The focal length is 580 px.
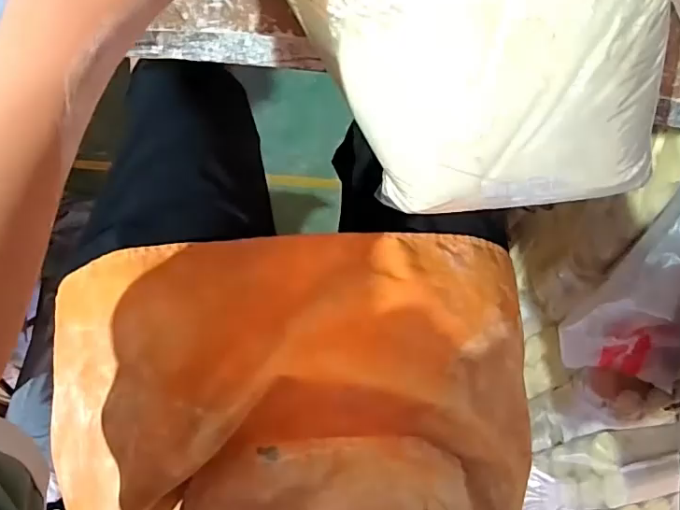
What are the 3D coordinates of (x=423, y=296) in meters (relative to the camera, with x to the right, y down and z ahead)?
(0.063, 0.032, 0.432)

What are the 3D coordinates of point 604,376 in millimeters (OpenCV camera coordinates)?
(532, 246, 1038)

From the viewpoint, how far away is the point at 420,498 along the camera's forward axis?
1.275 feet

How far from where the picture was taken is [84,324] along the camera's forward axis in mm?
407

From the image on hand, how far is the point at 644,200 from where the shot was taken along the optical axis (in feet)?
3.044

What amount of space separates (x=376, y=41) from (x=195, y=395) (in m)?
0.260

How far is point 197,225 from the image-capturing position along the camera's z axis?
0.429m

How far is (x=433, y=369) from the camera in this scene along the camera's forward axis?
0.425 meters

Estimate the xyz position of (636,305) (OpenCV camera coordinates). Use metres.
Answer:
(0.428, 0.081, 0.743)

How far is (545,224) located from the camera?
1.305 meters

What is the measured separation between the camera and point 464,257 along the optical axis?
0.469 m

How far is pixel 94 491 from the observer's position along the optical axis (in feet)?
1.227

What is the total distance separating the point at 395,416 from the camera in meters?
0.407

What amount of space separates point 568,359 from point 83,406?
892 millimetres
